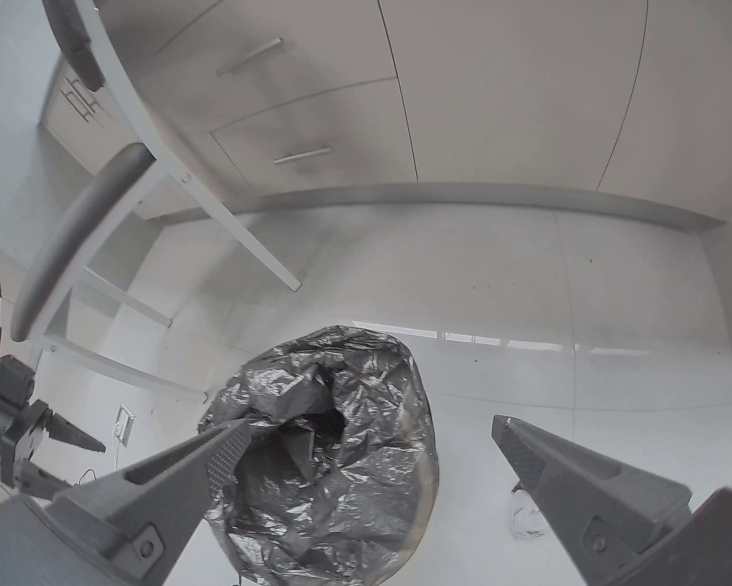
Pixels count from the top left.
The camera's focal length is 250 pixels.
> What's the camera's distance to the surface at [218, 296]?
687 millimeters
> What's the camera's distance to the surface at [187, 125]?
471 millimeters
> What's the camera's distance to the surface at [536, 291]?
447 millimeters
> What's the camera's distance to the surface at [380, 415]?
197 millimeters
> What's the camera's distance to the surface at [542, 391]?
365 millimeters
